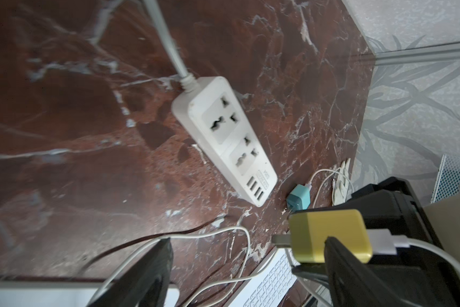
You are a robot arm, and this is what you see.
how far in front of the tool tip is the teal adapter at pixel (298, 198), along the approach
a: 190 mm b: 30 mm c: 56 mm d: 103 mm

a: 190 mm

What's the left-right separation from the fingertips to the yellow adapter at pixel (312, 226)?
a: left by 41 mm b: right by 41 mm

b: right by 41 mm

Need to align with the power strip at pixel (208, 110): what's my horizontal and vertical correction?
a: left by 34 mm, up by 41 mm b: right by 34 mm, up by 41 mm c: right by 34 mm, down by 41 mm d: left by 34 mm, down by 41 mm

a: left by 34 mm, up by 41 mm

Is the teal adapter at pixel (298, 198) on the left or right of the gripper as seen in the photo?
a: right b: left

a: right

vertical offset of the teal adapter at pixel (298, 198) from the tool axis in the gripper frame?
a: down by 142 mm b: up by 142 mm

a: down by 142 mm

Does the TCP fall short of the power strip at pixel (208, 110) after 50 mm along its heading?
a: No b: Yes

b: Yes

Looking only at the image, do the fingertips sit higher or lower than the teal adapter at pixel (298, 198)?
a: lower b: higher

a: lower

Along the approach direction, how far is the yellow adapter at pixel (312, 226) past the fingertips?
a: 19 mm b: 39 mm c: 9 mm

a: 19 mm

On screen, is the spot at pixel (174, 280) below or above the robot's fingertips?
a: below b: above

a: below

